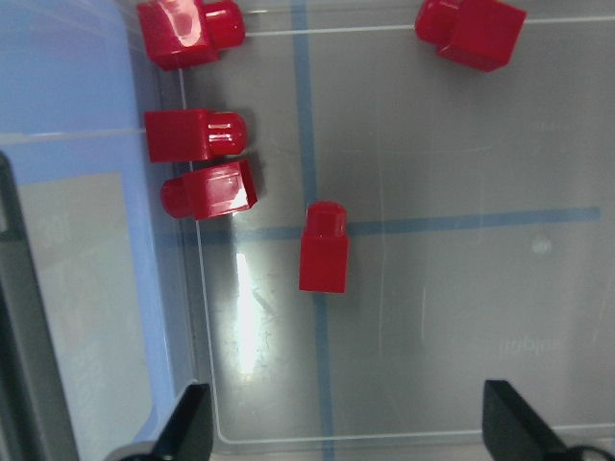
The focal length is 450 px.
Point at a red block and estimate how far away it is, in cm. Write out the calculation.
Location: (325, 245)
Endpoints: (321, 291), (328, 202)
Size in the image = √((328 − 321)² + (291 − 202)²) = 89 px
True size ≈ 5.8 cm
Depth = focal length × true size / size in the image = 450 × 5.8 / 89 = 29.3 cm
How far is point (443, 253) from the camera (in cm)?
32.5
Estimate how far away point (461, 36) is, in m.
0.259
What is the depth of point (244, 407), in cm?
35.2
